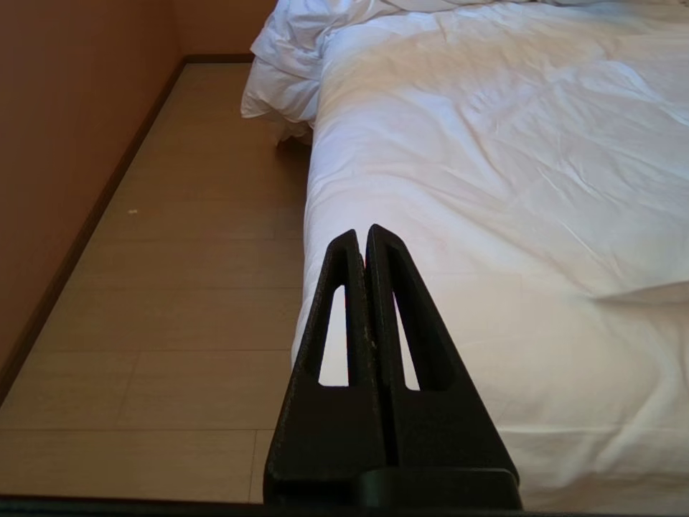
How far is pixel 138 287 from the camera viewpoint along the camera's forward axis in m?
1.28

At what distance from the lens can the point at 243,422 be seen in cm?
100.2

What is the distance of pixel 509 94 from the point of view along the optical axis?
0.80 metres

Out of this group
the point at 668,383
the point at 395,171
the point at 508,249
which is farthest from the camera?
the point at 395,171

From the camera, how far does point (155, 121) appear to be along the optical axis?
1959 millimetres

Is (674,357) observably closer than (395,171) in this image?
Yes

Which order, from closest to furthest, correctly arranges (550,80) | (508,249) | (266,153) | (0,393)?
(508,249), (550,80), (0,393), (266,153)

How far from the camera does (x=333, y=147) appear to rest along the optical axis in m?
0.70

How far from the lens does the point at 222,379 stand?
1078 mm

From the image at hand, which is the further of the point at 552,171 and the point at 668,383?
the point at 552,171

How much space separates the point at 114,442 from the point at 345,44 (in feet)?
3.25

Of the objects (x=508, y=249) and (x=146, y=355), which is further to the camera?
(x=146, y=355)

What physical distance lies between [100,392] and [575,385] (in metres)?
1.02

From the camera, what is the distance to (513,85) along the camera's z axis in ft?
2.70

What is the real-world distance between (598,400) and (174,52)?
243.8 cm

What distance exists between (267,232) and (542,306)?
3.616 ft

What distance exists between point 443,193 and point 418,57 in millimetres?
455

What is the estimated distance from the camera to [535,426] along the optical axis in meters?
0.40

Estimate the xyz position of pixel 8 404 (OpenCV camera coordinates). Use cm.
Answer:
(-78.3, 34.0, 102.0)

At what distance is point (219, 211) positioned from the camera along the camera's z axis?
1.53 metres

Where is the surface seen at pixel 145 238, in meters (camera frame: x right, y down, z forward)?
(-0.631, -0.062, 1.425)

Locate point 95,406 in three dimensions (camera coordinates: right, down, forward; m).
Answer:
(-0.574, 0.338, 1.021)

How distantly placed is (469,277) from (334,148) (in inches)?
12.54
